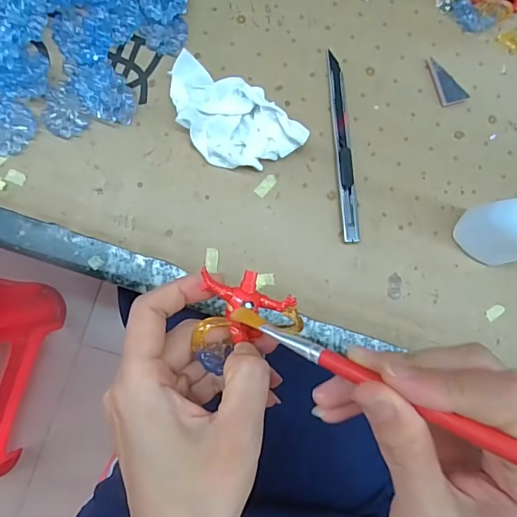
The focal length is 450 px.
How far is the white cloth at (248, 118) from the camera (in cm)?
29.4
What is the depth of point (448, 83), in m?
0.33
